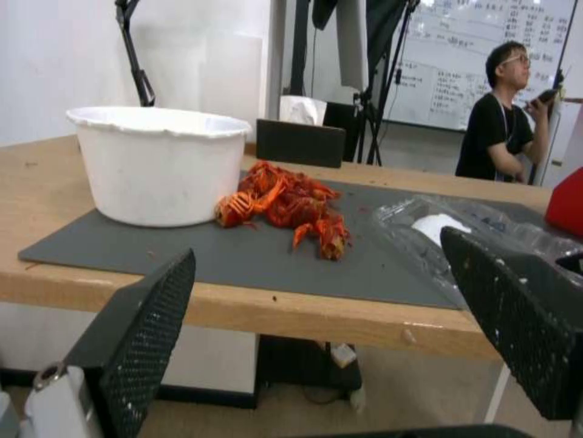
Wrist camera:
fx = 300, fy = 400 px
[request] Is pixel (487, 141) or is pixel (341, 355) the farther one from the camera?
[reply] pixel (487, 141)
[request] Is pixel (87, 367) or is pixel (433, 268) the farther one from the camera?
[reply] pixel (433, 268)
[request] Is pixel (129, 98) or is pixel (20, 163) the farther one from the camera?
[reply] pixel (129, 98)
